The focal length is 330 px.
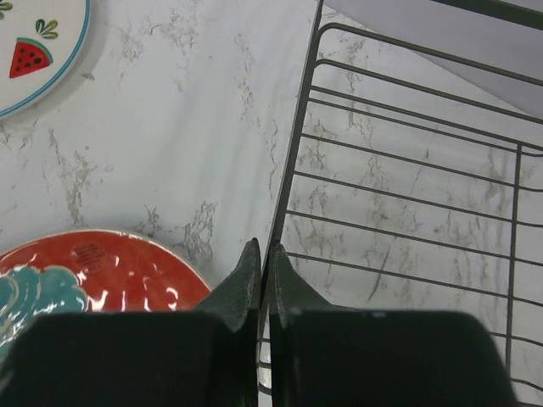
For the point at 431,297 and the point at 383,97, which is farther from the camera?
the point at 383,97

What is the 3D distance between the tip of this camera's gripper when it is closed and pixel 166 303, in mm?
127

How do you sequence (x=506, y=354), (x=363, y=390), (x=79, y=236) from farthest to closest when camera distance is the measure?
(x=506, y=354) → (x=79, y=236) → (x=363, y=390)

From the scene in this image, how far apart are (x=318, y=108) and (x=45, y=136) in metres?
0.229

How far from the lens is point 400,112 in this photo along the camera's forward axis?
1.005 ft

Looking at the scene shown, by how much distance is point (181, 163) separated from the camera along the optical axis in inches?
10.82

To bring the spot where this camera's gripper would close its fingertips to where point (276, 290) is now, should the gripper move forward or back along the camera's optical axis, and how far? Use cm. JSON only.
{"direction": "back", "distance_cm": 5.7}

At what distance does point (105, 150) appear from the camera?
0.269 meters

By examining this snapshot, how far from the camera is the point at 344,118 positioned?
0.299 meters

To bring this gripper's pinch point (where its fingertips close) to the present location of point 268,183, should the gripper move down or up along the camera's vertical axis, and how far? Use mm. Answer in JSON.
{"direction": "up", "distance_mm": 38}

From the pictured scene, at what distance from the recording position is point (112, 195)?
0.264m

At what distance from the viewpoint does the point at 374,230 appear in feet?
0.936

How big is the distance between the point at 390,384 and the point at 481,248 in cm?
32.0

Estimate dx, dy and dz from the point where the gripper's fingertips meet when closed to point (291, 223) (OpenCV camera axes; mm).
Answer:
(20, -5, 129)

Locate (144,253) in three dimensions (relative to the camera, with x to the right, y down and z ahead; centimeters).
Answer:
(-9.0, 3.5, 23.7)

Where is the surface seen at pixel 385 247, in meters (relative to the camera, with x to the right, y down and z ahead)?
(0.099, 0.037, 0.284)

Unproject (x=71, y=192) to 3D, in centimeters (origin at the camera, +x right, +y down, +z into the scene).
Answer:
(-15.7, -1.0, 26.1)

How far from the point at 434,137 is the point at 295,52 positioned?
0.151 meters

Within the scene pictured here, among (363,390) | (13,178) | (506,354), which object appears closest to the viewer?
(363,390)

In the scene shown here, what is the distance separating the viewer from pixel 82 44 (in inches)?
10.32

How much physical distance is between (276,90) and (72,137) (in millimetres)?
175

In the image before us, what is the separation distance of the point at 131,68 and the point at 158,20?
5.1 centimetres

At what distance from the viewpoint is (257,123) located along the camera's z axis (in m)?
0.288

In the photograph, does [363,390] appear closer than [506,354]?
Yes

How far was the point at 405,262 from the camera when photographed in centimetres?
28.4

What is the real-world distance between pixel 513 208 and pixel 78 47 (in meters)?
0.401
